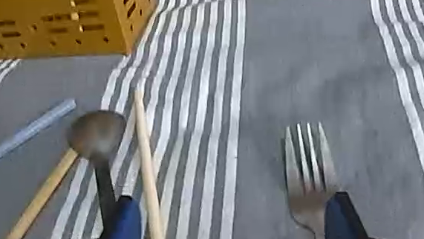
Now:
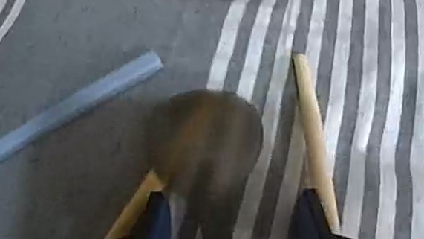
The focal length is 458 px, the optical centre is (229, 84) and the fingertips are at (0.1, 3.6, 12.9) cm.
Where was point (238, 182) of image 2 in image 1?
[113, 149]
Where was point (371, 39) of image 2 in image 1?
[190, 73]
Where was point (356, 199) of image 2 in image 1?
[176, 148]
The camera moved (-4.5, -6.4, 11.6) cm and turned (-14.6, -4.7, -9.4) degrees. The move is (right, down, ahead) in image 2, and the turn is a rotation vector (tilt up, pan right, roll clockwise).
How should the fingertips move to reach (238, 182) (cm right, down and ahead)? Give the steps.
In image 1: (113, 149)
Lens distortion: small
Without the rotation = (113, 149) rotated by (14.6, 4.7, 9.4) degrees = (153, 15)
Shift in y = 15 - 182 = -167 px
Pixels from centre = 15 - 84 = -69 px
Depth = (focal length × move down - pixels from centre × move ahead) / shift = (458 × (-6.4) - (-69) × 11.6) / (-167) = (-2931.2 - (-800.4)) / (-167) = -2130.8 / (-167) = 12.8 cm
Right of the camera = (x - centre x) × depth / focal length = (238 - 229) × 12.8 / 458 = 0.3 cm
Down from the camera = (y - centre y) × depth / focal length = (182 - 84) × 12.8 / 458 = 2.7 cm
From the fingertips = (right, down, depth) - fingertips = (0.3, 2.7, 12.8) - (0.1, 3.6, 12.9) = (0.2, -0.9, -0.1) cm
Is that point where the fingertips would close? yes
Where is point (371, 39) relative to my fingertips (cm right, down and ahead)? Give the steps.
In image 1: (190, 73)
Lens distortion: small
Without the rotation = (190, 73) rotated by (14.6, 4.7, 9.4) degrees = (239, -50)
Shift in x = 239 - 371 = -132 px
Pixels from centre = 239 - 229 = 10 px
Depth = (focal length × move right - pixels from centre × move ahead) / shift = (458 × (-4.5) - 10 × 11.6) / (-132) = (-2061 - 116) / (-132) = -2177 / (-132) = 16.5 cm
Right of the camera ≈ 5.3 cm
Down from the camera ≈ -1.7 cm
From the fingertips = (right, down, depth) - fingertips = (5.3, -1.7, 16.5) - (0.1, 3.6, 12.9) = (5.2, -5.3, 3.6) cm
Is that point where the fingertips would close? no
